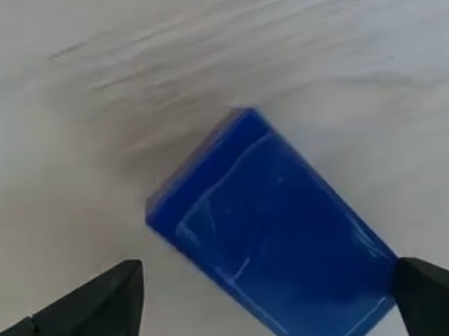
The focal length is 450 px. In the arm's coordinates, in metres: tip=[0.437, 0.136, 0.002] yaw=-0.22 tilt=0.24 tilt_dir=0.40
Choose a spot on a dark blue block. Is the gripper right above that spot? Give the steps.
Dark blue block: at (271, 252)
Going straight down, the gripper lands at: (267, 273)
Gap right in the image: about -0.002 m
Gap up in the image: about 0.009 m
Image right, in the arm's axes = (cos(yaw), sin(yaw)) = (cos(-0.22), sin(-0.22)) = (0.976, -0.218)
Image up, in the arm's axes = (-sin(yaw), cos(yaw)) = (0.218, 0.976)
Move = gap right * image right + gap up * image up = -0.002 * (0.976, -0.218) + 0.009 * (0.218, 0.976) = (0.000, 0.009) m
Target = tip + move = (0.437, 0.136) + (0.000, 0.009) = (0.437, 0.145) m
Length of the move = sqrt(0.000^2 + 0.009^2) = 0.009 m
Lined up (within 0.02 m)? 0.009 < 0.02, so yes
